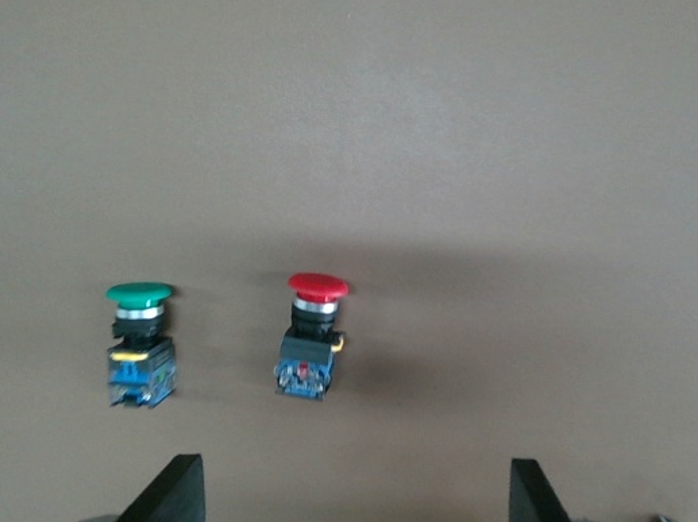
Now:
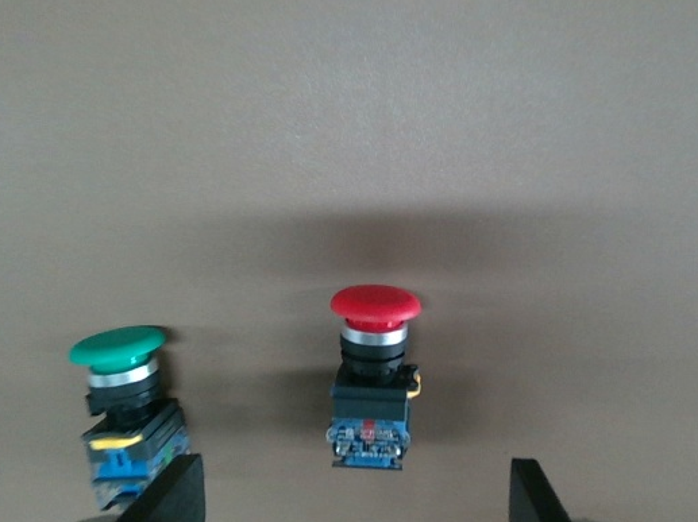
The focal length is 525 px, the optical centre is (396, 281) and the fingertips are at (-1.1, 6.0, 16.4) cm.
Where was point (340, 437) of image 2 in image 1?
[283, 373]
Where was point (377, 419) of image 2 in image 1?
[310, 362]
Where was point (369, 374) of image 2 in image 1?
[307, 331]
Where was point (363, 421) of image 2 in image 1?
[300, 363]
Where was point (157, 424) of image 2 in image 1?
[158, 350]
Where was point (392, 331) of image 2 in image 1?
[327, 303]
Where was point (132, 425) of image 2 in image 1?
[142, 347]
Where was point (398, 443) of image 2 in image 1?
[322, 381]
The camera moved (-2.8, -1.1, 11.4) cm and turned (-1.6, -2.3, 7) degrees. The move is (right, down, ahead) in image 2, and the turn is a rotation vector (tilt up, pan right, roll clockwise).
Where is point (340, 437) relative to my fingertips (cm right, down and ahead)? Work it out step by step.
In image 1: (283, 373)
Lens distortion: small
With the camera's turn undone = (283, 373) rotated by (1.6, 2.3, -7) degrees = (316, 369)
Shift in y = 369 − 437 = -68 px
Pixels from centre = 369 − 281 = 88 px
Depth = (focal length × move down − pixels from centre × move ahead) / shift = (525 × (-1.1) − 88 × 11.4) / (-68) = (-577.5 − 1003.2) / (-68) = -1580.7 / (-68) = 23.2 cm
Right of the camera = (x − centre x) × depth / focal length = (340 − 396) × 23.2 / 525 = -2.5 cm
Down from the camera = (y − centre y) × depth / focal length = (437 − 281) × 23.2 / 525 = 6.9 cm
From the fingertips = (right, down, depth) − fingertips = (-2.5, 6.9, 23.2) − (-1.1, 6.0, 16.4) = (-1.4, 0.9, 6.8) cm
Would the fingertips close on that exact spot? no
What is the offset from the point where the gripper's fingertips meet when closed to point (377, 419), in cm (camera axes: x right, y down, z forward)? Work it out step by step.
In image 1: (310, 362)
Lens distortion: small
With the camera's turn undone = (310, 362) rotated by (1.6, 2.3, -7) degrees = (341, 355)
Shift in y = 355 − 419 = -64 px
Pixels from centre = 355 − 281 = 74 px
Depth = (focal length × move down − pixels from centre × move ahead) / shift = (525 × (-1.1) − 74 × 11.4) / (-64) = (-577.5 − 843.6) / (-64) = -1421.1 / (-64) = 22.2 cm
Right of the camera = (x − centre x) × depth / focal length = (377 − 396) × 22.2 / 525 = -0.8 cm
Down from the camera = (y − centre y) × depth / focal length = (419 − 281) × 22.2 / 525 = 5.8 cm
From the fingertips = (right, down, depth) − fingertips = (-0.8, 5.8, 22.2) − (-1.1, 6.0, 16.4) = (0.3, -0.2, 5.8) cm
Would the fingertips close on that exact spot? no
